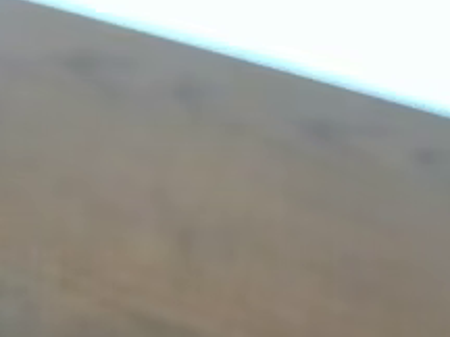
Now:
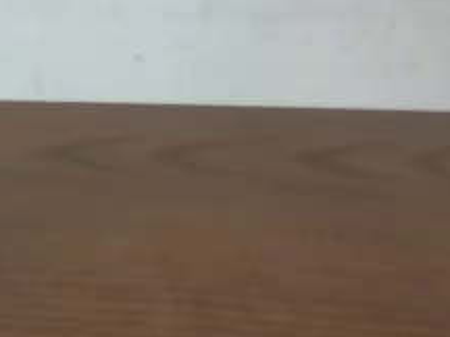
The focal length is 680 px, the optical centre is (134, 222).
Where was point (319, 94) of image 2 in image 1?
[339, 67]
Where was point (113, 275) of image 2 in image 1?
[106, 196]
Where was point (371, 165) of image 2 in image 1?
[373, 148]
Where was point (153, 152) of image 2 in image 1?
[165, 85]
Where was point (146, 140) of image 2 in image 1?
[161, 71]
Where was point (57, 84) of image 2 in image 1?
out of view
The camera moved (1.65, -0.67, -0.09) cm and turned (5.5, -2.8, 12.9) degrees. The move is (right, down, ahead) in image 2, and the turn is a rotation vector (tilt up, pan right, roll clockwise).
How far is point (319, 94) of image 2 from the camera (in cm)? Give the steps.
Match in image 1: (339, 67)
Lens distortion: small
With the camera's turn undone = (339, 67) rotated by (-5.5, 2.8, -12.9) degrees = (338, 87)
Shift in x = 338 - 319 = 19 px
Pixels from centre = 338 - 134 = 204 px
Depth = (focal length * move right - pixels from centre * move ahead) / shift = (680 * 1.65 - 204 * (-0.09)) / 19 = (1122 - (-18.36)) / 19 = 1140.36 / 19 = 60.0 cm
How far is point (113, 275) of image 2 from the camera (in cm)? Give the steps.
Match in image 1: (106, 196)
Lens distortion: small
With the camera's turn undone = (106, 196) rotated by (-5.5, 2.8, -12.9) degrees = (141, 264)
Shift in x = 141 - 113 = 28 px
Pixels from centre = 141 - 134 = 7 px
Depth = (focal length * move right - pixels from centre * move ahead) / shift = (680 * 1.65 - 7 * (-0.09)) / 28 = (1122 - (-0.63)) / 28 = 1122.63 / 28 = 40.1 cm
